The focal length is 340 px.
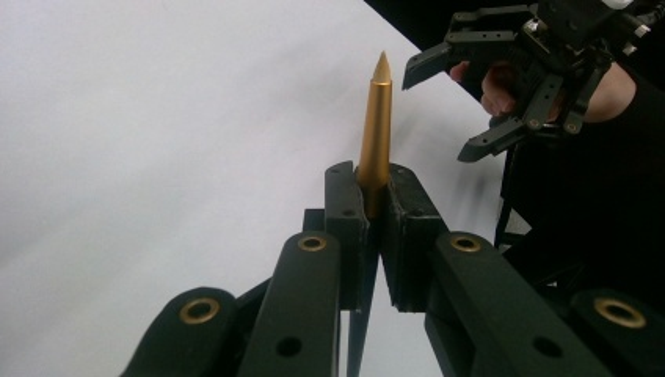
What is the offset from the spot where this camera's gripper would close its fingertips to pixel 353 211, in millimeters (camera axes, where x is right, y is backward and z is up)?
(-5, 29, -4)

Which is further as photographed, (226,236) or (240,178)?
(240,178)

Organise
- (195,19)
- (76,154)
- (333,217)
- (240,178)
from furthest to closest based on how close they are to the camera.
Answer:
(195,19) > (240,178) > (76,154) > (333,217)

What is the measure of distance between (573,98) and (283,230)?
21.1 cm

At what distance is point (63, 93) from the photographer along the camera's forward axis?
195 millimetres

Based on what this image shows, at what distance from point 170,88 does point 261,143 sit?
7.2 cm

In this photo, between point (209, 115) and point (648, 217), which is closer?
point (209, 115)

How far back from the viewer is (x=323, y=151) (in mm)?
284

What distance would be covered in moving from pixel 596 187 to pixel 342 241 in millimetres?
337

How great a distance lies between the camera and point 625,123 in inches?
10.70

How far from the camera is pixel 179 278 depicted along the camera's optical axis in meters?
0.175

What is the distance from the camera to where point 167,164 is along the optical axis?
20.5 centimetres

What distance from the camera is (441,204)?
329 mm

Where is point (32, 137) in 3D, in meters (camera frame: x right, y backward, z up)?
(-0.155, -0.174, 0.026)

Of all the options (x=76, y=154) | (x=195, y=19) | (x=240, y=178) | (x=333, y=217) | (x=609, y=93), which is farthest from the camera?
(x=195, y=19)

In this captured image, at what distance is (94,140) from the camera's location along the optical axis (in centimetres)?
19.0

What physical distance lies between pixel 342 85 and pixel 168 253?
239 millimetres

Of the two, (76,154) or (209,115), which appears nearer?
(76,154)

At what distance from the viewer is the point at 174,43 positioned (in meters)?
0.260

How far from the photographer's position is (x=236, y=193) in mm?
219

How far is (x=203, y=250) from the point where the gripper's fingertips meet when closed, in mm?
118

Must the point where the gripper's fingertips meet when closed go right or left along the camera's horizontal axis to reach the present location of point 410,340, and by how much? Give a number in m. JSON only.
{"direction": "right", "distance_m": 0.042}

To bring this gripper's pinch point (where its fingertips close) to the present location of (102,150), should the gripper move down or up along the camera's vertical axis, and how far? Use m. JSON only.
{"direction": "up", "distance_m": 0.024}

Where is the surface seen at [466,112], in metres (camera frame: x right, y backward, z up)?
(0.183, -0.466, 0.105)

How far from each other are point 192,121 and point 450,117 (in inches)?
12.75

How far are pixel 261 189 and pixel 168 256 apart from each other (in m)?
0.074

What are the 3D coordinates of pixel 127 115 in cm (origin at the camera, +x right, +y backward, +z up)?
(-12.6, -20.8, 4.5)
